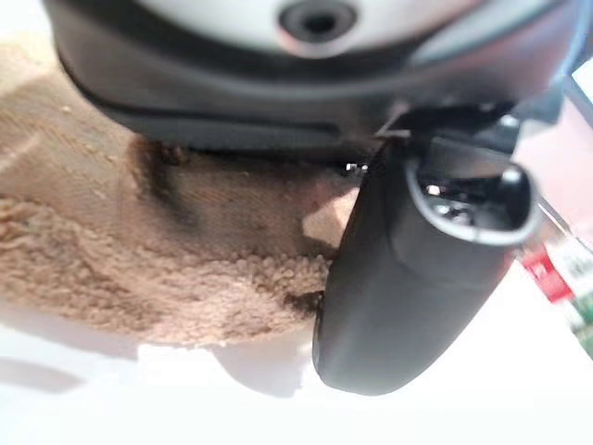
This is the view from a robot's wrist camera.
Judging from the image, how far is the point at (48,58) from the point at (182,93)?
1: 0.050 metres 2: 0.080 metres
2
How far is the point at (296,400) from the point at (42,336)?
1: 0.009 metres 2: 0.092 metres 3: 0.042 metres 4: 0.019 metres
2
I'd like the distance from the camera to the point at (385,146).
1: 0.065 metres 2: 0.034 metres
1
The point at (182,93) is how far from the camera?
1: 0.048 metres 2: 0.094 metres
1
